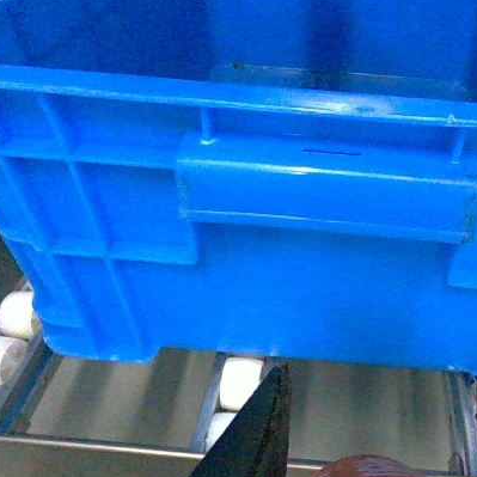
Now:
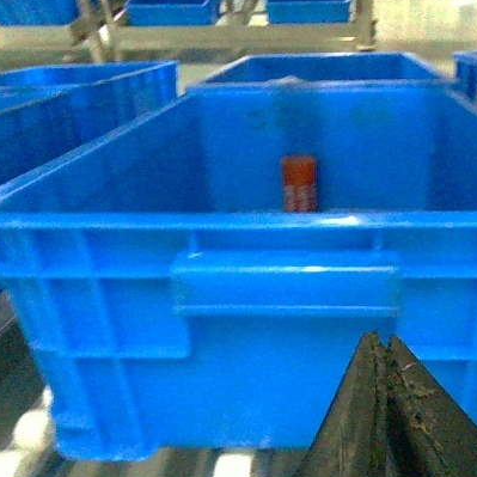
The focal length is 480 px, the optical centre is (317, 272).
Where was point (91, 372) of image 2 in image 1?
[77, 270]
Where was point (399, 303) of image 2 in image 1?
[472, 226]
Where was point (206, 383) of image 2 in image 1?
[215, 294]
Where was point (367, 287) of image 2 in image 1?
[435, 204]
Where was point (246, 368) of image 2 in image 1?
[266, 283]
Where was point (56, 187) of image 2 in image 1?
[16, 20]
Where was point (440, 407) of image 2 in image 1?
on the gripper
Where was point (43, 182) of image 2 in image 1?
out of view
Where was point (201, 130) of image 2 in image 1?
out of view
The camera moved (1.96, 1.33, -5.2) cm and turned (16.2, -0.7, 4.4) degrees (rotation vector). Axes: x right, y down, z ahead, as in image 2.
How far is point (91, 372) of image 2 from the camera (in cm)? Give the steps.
In image 1: (77, 270)
Lens distortion: small
With the camera's turn undone = (77, 270) rotated by (-16.2, 0.7, -4.4) degrees = (80, 428)
Shift in y = 428 − 372 = 56 px
Pixels from centre = 428 − 272 = 156 px
Depth = (focal length × move down − pixels from centre × move ahead) ÷ shift = (480 × 1.33 − 156 × (-5.2)) ÷ 56 = (638.4 − (-811.2)) ÷ 56 = 1449.6 ÷ 56 = 25.9 cm
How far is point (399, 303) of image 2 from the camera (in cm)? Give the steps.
In image 1: (472, 226)
Lens distortion: small
With the camera's turn undone = (472, 226) rotated by (-16.2, 0.7, -4.4) degrees = (481, 351)
Shift in x = 481 − 399 = 82 px
Pixels from centre = 481 − 317 = 164 px
Depth = (focal length × move right − pixels from centre × move ahead) ÷ shift = (480 × 1.96 − 164 × (-5.2)) ÷ 82 = (940.8 − (-852.8)) ÷ 82 = 1793.6 ÷ 82 = 21.9 cm
